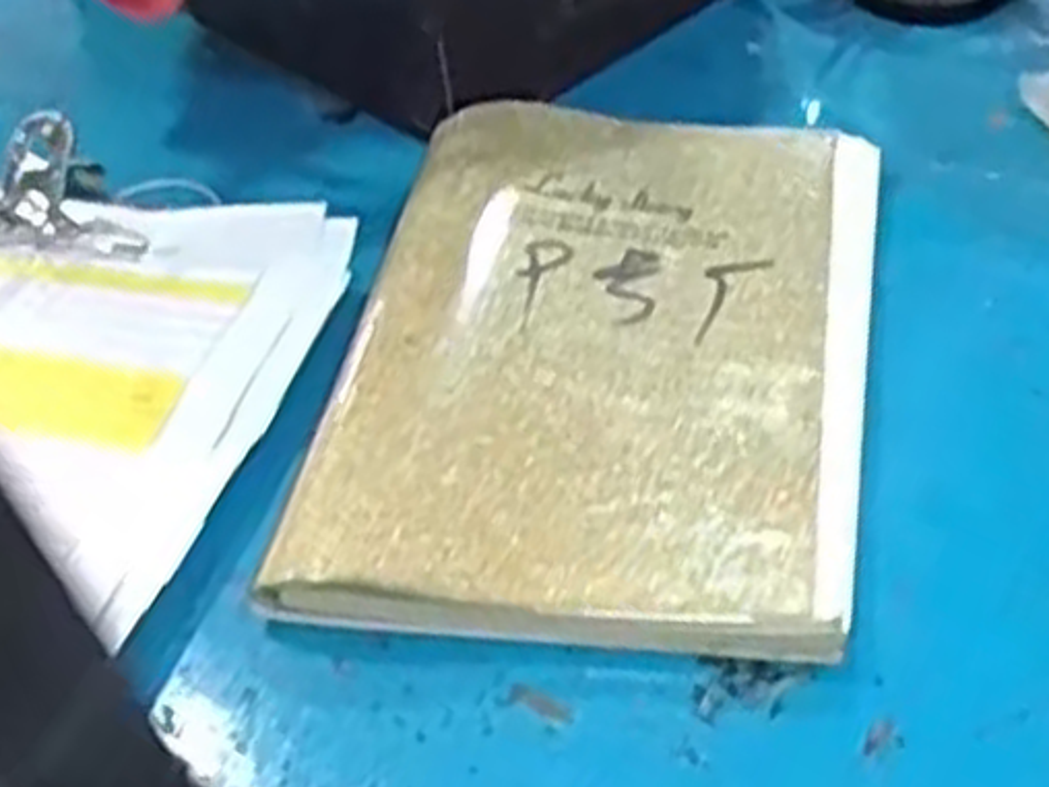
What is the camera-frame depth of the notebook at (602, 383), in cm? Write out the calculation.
Opposite edges: (251, 584), (856, 584)
True size parallel to the image plane ≈ 20.9 cm
Apparent size = 856 - 251 = 605 px
Focal length ≈ 1470 px
Depth = focal length · true size / apparent size = 1470 · 20.9 / 605 = 50.8 cm
